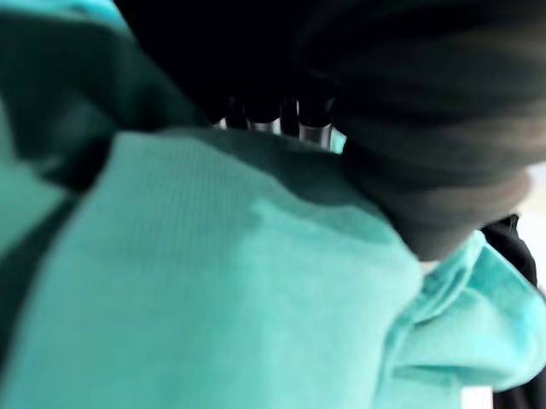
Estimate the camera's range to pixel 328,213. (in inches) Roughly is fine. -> 3 inches
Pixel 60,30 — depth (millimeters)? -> 75 millimeters
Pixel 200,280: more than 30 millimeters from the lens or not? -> yes
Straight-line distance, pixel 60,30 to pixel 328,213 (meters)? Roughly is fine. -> 0.10 meters
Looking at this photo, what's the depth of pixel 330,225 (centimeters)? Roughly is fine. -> 8 centimeters
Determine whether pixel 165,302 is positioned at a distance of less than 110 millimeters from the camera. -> yes
